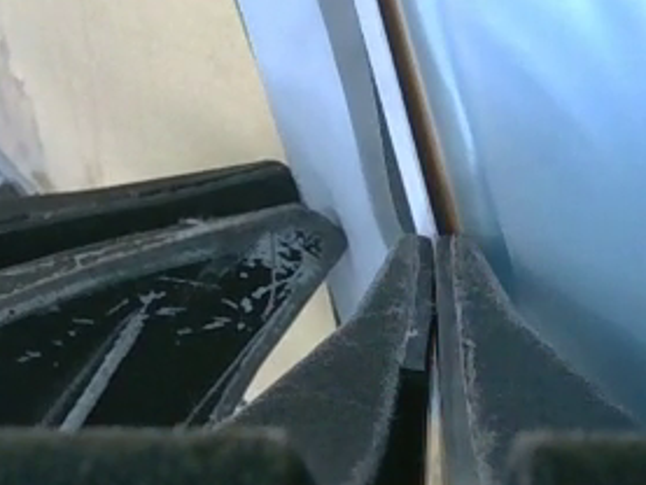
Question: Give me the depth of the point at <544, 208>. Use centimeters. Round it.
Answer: 12 cm

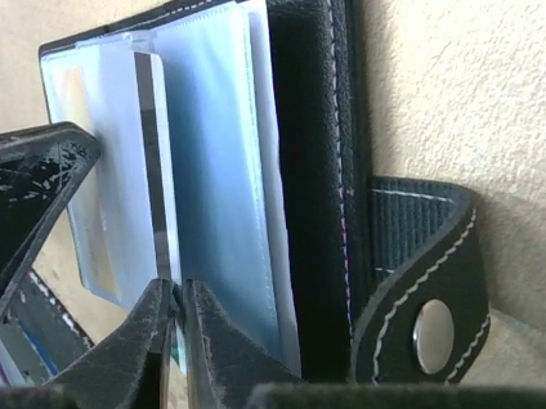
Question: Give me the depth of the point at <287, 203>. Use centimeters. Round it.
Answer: 12 cm

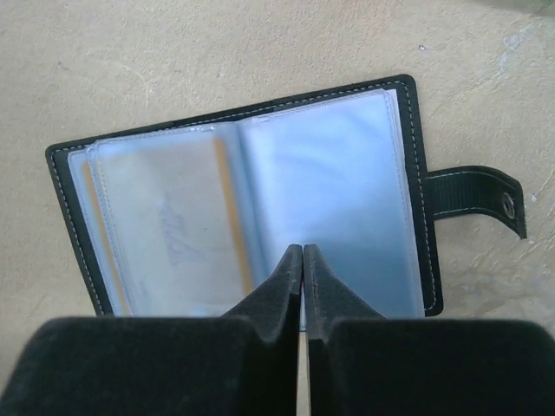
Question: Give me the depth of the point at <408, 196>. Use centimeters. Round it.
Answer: 16 cm

